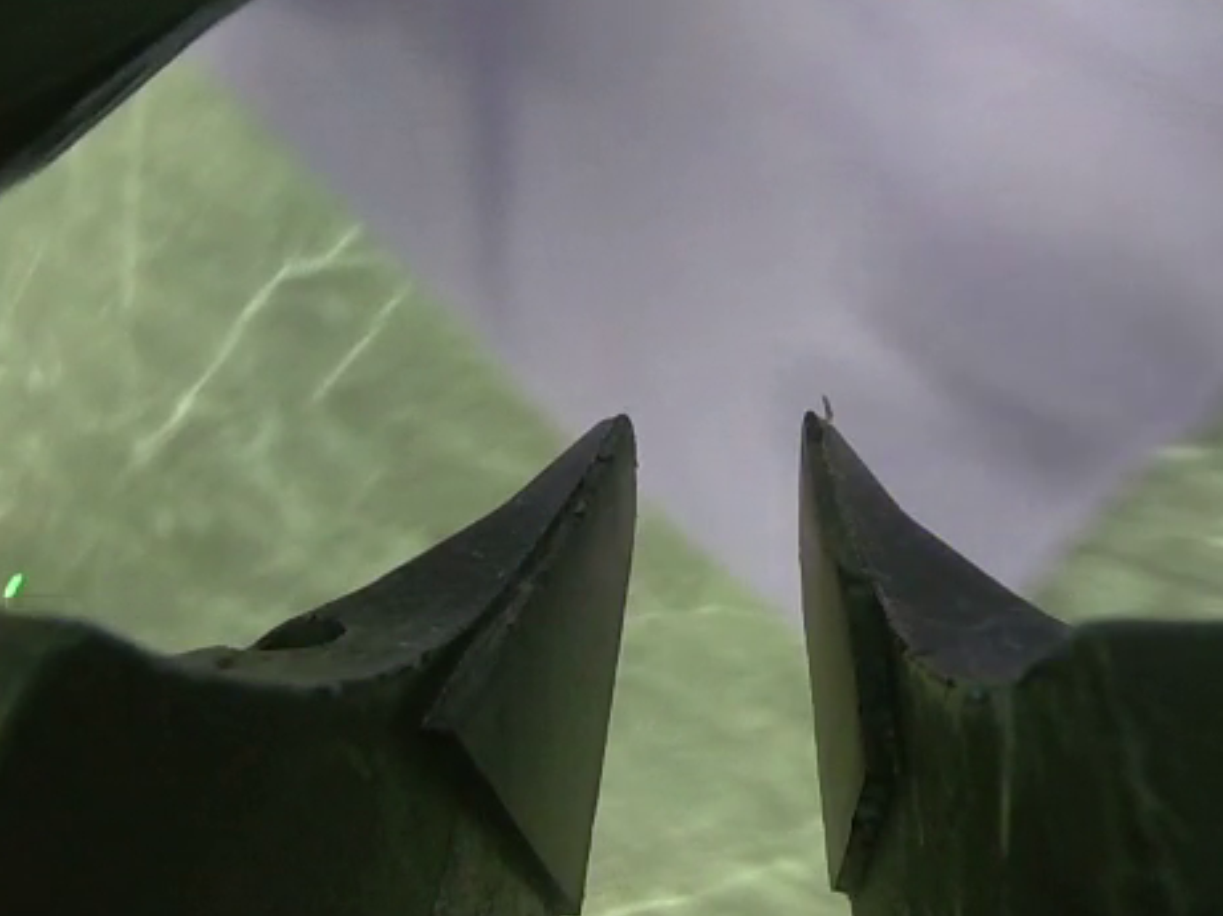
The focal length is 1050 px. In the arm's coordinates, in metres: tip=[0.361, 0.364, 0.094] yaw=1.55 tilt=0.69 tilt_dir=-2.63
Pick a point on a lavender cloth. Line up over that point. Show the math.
Lavender cloth: pixel (961, 62)
Going straight down, the gripper lands at: (866, 311)
Gap right in the image ≈ 0.016 m
Gap up in the image ≈ 0.049 m
Image right, in the arm's axes = (cos(yaw), sin(yaw)) = (cos(1.55), sin(1.55)) = (0.021, 1.000)
Image up, in the arm's axes = (-sin(yaw), cos(yaw)) = (-1.000, 0.021)
Move = gap right * image right + gap up * image up = 0.016 * (0.021, 1.000) + 0.049 * (-1.000, 0.021) = (-0.049, 0.017) m
New position = tip + move = (0.361, 0.364) + (-0.049, 0.017) = (0.312, 0.381) m
Distance to move = sqrt((-0.049)^2 + 0.017^2) = 0.052 m
Lined up to begin with (within 0.02 m)? 0.052 >= 0.02, so no
